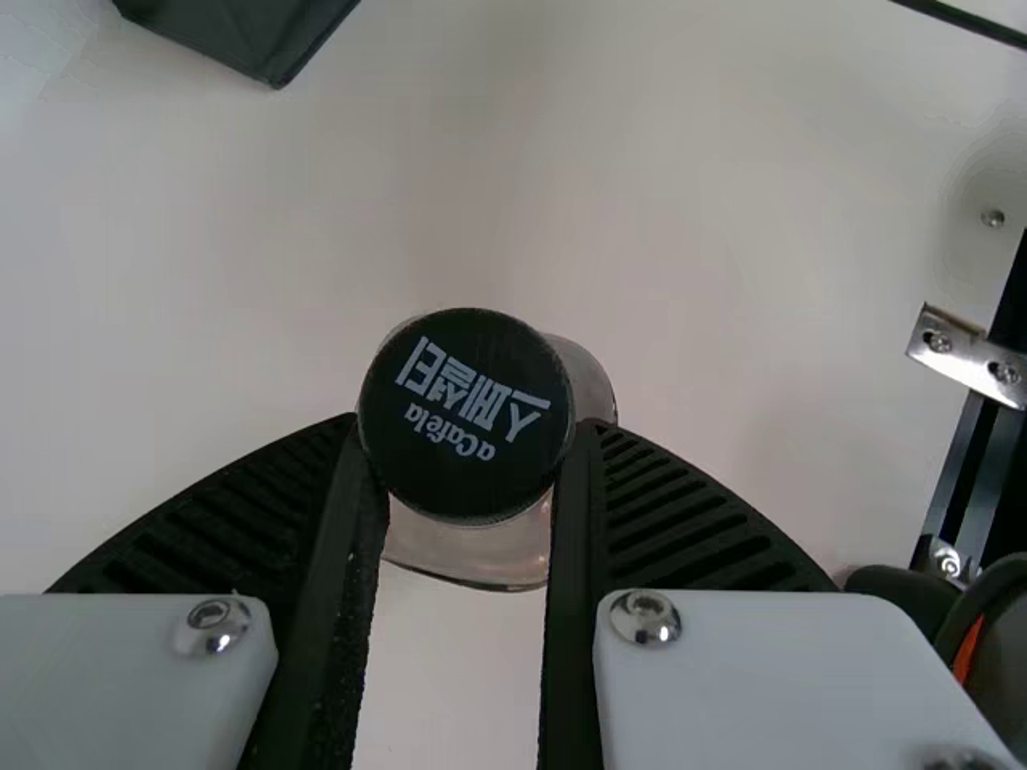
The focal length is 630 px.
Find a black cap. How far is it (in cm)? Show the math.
Pixel: (466, 413)
Edge pixels: (426, 514), (504, 314)
Size in pixels = √((504 - 426)² + (514 - 314)²) = 215 px
Actual size ≈ 3.8 cm
Distance = focal length · actual size / size in pixels = 630 · 3.8 / 215 = 11.1 cm
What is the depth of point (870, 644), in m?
0.064
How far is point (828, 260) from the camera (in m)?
0.377
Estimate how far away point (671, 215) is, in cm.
38.5
